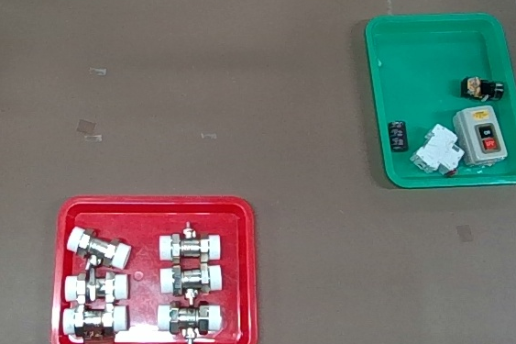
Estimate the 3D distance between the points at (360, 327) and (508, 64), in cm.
56.2
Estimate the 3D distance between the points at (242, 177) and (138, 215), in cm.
19.8
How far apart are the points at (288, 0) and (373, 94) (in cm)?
25.1
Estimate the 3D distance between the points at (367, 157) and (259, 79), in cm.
24.5
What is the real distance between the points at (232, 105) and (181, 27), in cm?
19.0
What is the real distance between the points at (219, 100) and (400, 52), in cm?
36.4
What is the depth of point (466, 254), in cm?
103.5
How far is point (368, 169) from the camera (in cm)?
108.4
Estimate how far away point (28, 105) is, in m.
1.12
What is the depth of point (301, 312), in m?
1.01
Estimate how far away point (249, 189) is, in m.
1.08
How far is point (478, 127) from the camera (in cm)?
105.2
